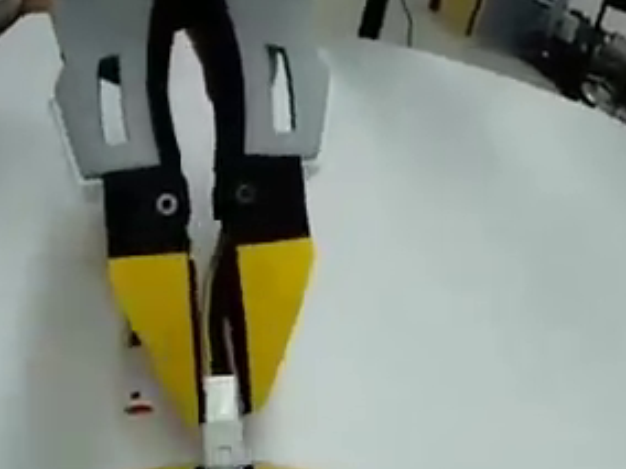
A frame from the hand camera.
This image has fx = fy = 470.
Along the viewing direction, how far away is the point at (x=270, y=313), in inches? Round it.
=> 5 inches
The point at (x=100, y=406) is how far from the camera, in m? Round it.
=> 0.14 meters
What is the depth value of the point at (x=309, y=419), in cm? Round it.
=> 16 centimeters
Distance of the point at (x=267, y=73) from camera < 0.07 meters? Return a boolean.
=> false
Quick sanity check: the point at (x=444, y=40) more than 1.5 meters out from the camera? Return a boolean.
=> true
